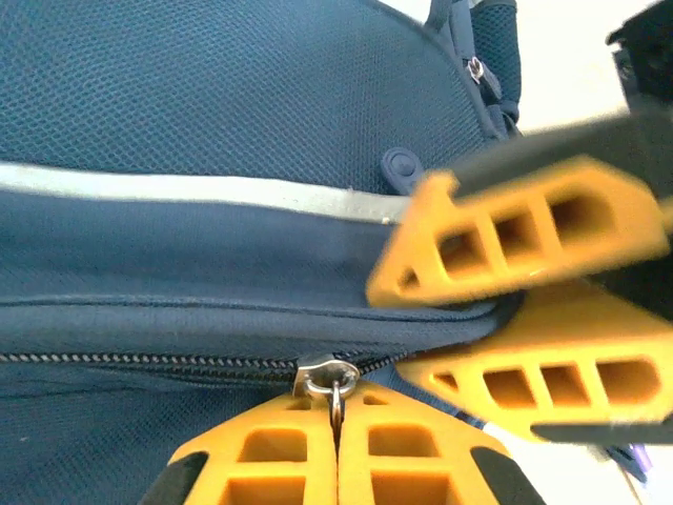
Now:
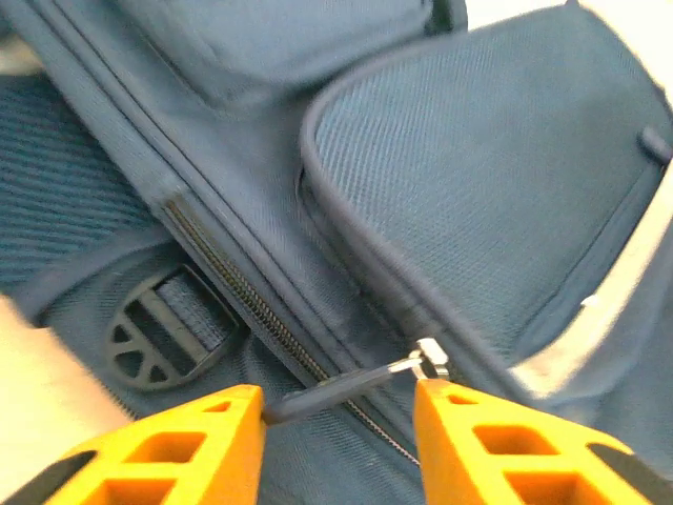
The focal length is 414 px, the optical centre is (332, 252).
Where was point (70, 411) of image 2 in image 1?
out of view
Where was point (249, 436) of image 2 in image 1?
on the gripper
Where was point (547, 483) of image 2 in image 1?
on the gripper
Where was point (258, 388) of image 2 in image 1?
on the gripper
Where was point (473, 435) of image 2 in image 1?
on the gripper
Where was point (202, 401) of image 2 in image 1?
on the gripper
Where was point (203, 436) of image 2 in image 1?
on the gripper
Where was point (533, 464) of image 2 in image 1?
on the gripper
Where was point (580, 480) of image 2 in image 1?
on the gripper
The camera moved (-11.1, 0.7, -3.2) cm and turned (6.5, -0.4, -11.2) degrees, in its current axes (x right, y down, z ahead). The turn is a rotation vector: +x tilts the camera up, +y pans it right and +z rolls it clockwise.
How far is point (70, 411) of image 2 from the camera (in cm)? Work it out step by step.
In image 1: out of view, so can't triangulate
Estimated depth: about 13.4 cm
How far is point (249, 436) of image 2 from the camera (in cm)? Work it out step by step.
In image 1: it moves with the camera, so can't triangulate
Estimated depth: about 8.1 cm
